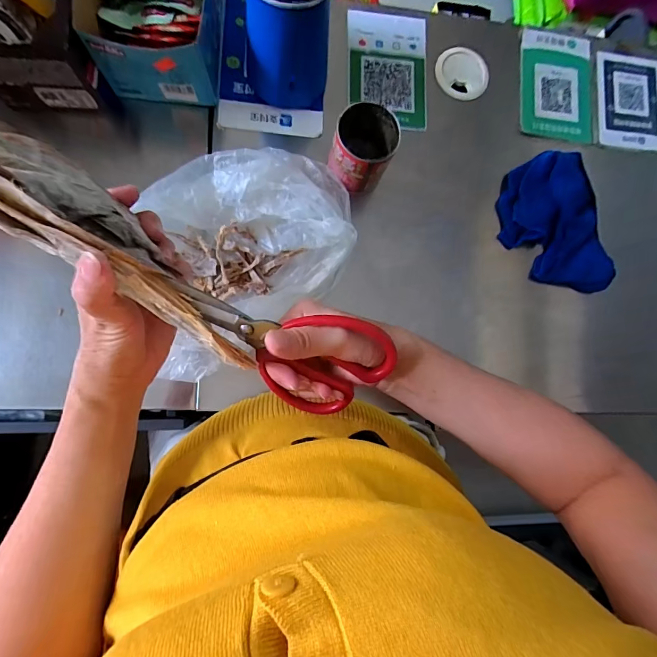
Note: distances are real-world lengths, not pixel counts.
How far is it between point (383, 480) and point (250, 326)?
0.136 metres

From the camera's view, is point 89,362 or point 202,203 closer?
point 89,362

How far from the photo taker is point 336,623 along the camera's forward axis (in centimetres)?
13.1

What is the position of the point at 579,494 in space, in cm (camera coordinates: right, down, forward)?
(18.6, 12.3, 27.7)

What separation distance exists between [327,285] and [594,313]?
4.936 feet

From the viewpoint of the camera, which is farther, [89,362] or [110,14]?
[110,14]

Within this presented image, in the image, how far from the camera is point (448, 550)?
5.85 inches

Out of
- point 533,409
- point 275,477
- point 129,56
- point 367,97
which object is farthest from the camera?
point 367,97

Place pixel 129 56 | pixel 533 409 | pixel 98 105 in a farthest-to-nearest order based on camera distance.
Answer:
1. pixel 98 105
2. pixel 129 56
3. pixel 533 409

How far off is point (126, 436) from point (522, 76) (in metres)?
0.609

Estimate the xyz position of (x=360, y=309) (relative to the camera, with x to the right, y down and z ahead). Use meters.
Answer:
(0.039, -0.024, 0.460)

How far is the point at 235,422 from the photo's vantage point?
327 mm

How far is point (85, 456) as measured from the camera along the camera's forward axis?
0.252 m

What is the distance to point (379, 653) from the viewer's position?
12.4 cm

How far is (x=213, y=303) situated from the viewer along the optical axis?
0.247 meters

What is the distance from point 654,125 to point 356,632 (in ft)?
2.308

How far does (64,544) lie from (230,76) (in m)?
0.473

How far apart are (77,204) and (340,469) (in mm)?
230

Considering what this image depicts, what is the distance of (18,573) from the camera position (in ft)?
0.729

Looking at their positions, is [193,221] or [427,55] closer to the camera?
[193,221]

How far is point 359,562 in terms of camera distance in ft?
0.480

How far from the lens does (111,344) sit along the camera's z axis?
24.6 centimetres

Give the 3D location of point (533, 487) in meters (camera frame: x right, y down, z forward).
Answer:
(0.160, 0.124, 0.293)
